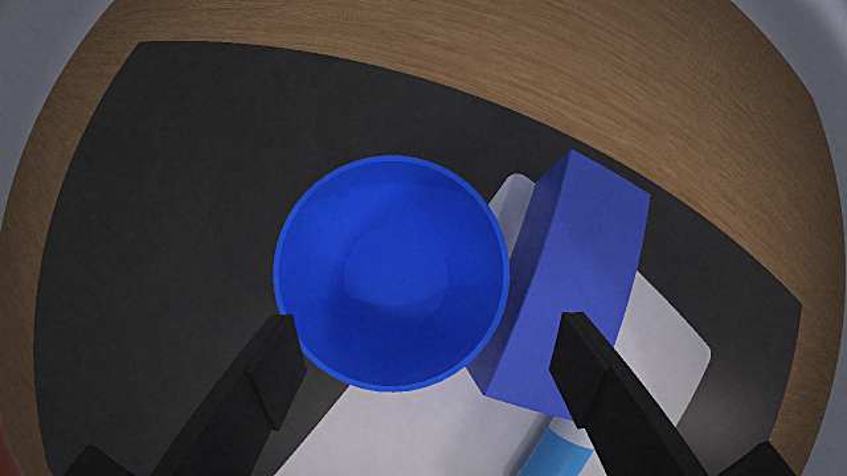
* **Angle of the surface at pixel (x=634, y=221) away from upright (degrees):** 90
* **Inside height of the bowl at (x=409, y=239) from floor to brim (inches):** 2.5
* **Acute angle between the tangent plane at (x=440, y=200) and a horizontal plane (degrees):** 67
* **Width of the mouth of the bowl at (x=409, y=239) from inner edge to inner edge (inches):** 5.4
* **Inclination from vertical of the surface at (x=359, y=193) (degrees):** 23
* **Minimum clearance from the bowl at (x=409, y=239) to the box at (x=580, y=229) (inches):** 0.3
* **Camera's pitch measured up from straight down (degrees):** 10
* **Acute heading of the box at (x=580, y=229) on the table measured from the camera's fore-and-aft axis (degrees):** 19
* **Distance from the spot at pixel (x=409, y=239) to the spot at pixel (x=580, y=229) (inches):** 5.1
